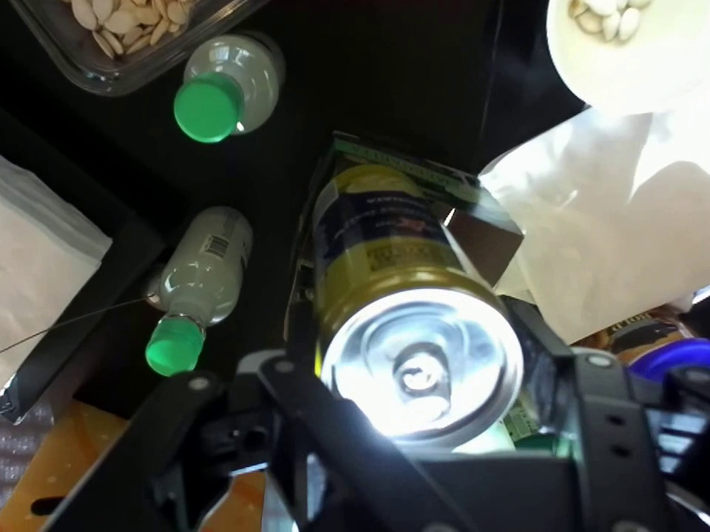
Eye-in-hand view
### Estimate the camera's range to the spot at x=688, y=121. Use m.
Roughly 0.391 meters from the viewpoint.

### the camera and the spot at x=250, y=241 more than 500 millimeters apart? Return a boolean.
false

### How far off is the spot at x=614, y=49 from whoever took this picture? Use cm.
It's roughly 36.0 centimeters from the lens.

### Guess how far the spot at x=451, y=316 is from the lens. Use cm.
14.5 centimeters or so.

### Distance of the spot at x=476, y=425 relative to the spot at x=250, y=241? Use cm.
Around 27.0 centimeters.

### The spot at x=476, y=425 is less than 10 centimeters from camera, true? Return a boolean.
false

